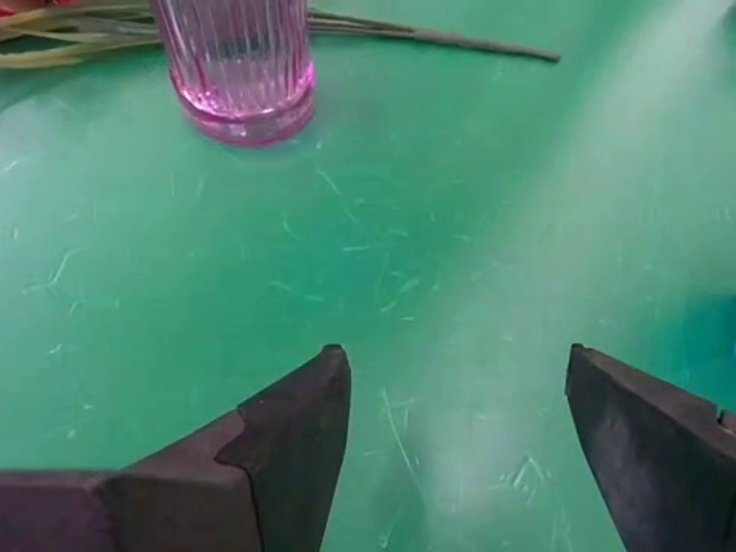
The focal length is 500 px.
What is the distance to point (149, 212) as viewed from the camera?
0.226 metres

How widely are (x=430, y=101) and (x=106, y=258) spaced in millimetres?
173

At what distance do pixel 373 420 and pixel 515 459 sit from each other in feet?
0.190

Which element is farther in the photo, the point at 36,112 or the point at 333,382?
the point at 36,112

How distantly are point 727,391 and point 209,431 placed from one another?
230 millimetres

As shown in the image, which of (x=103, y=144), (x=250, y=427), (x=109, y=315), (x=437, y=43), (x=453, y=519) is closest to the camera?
(x=250, y=427)

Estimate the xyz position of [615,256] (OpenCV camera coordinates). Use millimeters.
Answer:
(121, -9, 231)

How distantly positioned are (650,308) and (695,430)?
181mm

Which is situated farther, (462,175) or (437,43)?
(437,43)

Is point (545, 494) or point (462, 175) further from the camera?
point (462, 175)

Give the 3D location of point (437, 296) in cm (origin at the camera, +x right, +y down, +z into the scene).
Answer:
(3.1, 0.9, 21.7)

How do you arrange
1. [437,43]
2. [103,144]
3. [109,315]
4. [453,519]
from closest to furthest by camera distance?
[453,519] < [109,315] < [103,144] < [437,43]

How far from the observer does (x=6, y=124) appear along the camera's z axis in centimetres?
24.1

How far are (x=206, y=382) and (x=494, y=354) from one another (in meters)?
0.116

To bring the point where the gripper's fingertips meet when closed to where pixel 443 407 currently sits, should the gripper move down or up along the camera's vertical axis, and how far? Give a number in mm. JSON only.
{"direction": "down", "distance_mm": 32}

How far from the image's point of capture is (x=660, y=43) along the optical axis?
0.995 feet

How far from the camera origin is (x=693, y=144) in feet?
0.876

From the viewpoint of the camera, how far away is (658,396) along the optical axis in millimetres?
74

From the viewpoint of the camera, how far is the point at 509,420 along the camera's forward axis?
195 millimetres

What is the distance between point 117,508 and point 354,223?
19.8 cm

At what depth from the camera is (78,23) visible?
0.848ft

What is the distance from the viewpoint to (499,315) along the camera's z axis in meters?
0.215

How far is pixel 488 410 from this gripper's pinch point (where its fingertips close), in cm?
9.9

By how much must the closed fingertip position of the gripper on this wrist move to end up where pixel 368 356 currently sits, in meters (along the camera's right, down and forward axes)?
(-0.021, 0.013, 0.096)

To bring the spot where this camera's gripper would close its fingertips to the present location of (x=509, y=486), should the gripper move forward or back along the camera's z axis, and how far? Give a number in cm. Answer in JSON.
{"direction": "forward", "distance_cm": 7.7}

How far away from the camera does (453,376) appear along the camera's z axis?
202 millimetres

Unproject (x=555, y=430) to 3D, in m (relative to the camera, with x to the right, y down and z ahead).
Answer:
(0.077, 0.063, 0.194)
